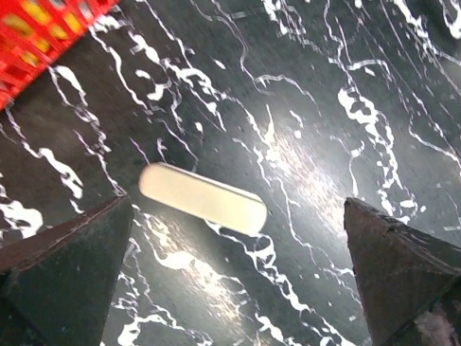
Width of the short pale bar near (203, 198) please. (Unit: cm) 3.2 centimetres.
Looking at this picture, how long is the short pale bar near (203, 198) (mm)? 105 millimetres.
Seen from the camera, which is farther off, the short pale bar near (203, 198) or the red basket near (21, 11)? The short pale bar.
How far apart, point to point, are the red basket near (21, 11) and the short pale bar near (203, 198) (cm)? 17.2 centimetres.
